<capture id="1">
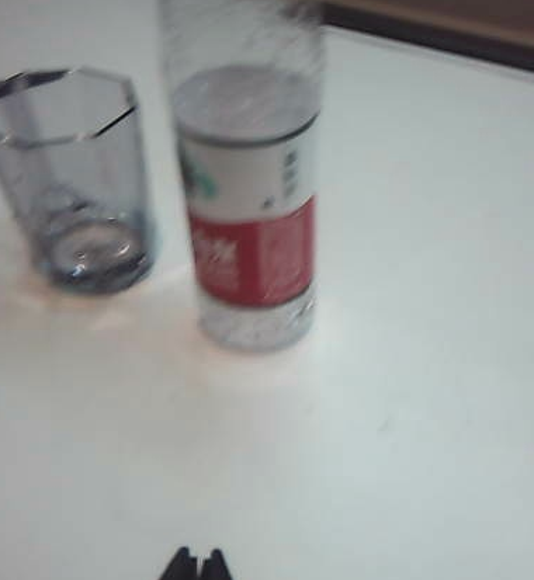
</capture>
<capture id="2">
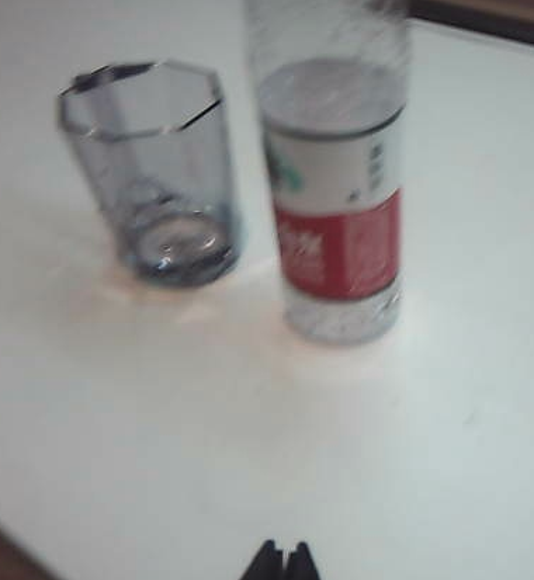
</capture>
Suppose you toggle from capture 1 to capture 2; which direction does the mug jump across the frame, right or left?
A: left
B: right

B

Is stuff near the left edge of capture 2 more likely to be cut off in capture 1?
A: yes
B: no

A

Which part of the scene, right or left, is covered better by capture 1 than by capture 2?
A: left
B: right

B

